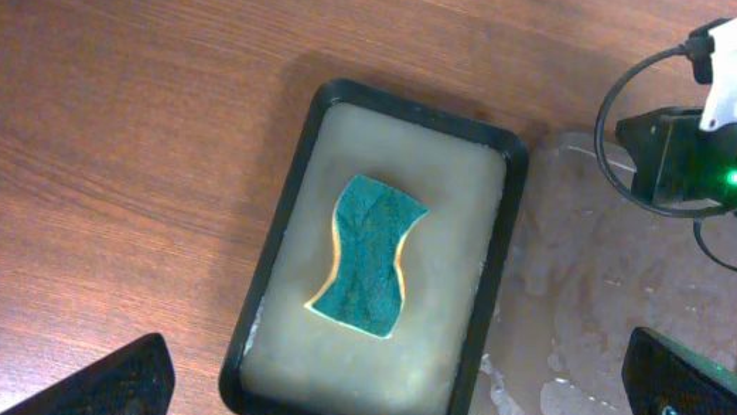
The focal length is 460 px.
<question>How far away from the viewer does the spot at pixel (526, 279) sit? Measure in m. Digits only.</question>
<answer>0.40</answer>
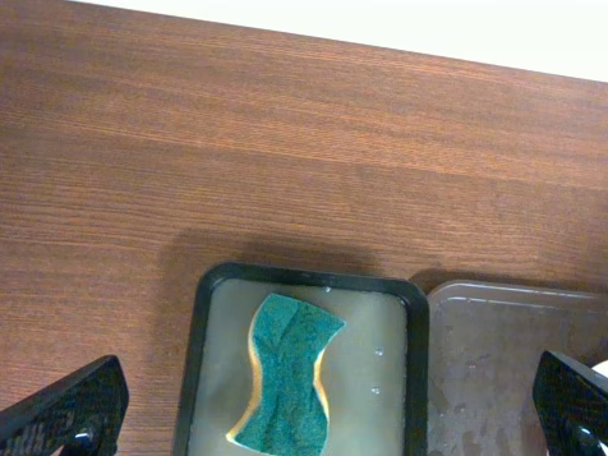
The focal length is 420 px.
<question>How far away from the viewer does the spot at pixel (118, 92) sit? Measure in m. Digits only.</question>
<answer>0.41</answer>
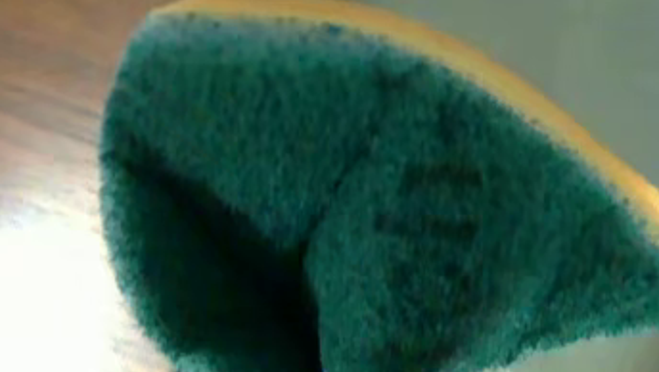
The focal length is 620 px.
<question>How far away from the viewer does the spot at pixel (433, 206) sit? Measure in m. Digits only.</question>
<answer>0.07</answer>
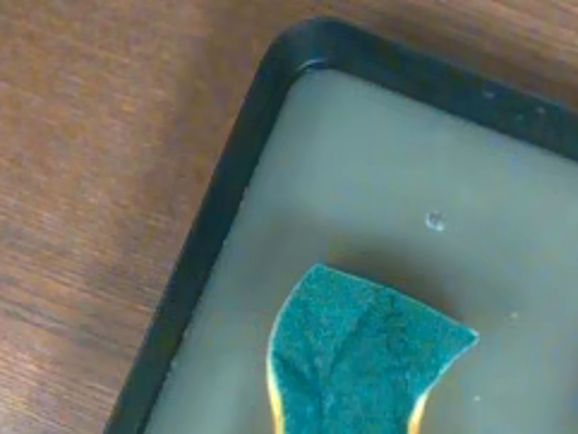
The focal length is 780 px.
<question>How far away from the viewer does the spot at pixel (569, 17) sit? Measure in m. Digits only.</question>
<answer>0.34</answer>
